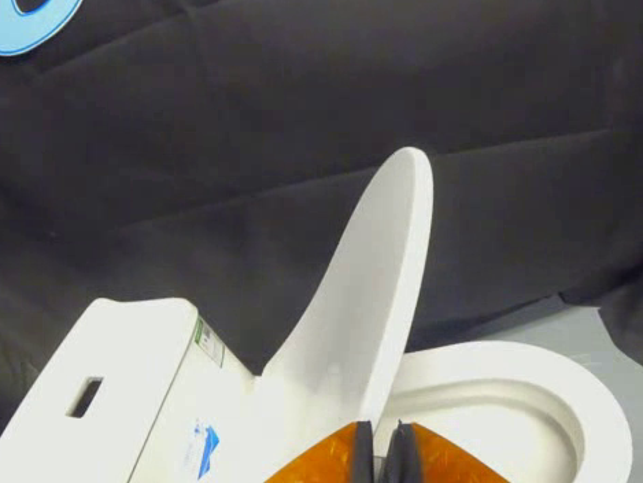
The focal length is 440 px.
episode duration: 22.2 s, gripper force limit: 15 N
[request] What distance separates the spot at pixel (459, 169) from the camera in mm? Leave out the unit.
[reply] 808
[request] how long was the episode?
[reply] 22.2 s
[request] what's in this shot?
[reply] A wrist camera view of a small white toilet with a tank and an open lid, set against a dark fabric backdrop, with orange and black gripper fingertips at the bottom.
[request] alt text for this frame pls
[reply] A white toilet with its lid raised in front of a black cloth, seen past orange gripper fingers.
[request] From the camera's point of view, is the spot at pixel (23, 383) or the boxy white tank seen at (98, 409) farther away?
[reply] spot at pixel (23, 383)
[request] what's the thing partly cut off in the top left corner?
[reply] It's a light blue curved object, possibly ring-shaped, mostly out of frame.
